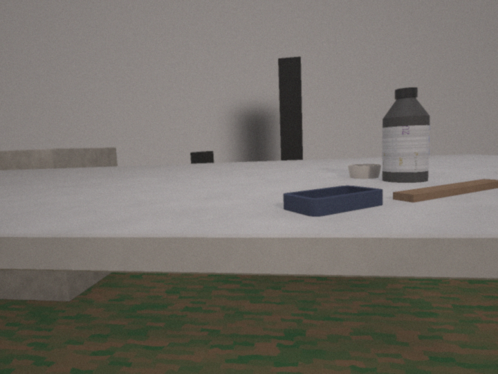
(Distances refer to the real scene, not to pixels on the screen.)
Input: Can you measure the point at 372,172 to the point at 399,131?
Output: 8.8 centimetres
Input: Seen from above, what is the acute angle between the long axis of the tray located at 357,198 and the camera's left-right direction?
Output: 29 deg
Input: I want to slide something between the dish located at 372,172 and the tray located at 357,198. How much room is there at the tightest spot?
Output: 19.3 centimetres
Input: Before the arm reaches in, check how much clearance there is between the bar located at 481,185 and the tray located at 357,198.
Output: 2.6 centimetres
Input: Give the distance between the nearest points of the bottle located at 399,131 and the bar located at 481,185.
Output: 6.8 centimetres
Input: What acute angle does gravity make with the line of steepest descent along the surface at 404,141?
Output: 0 deg
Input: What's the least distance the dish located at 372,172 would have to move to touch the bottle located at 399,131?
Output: 1.5 centimetres
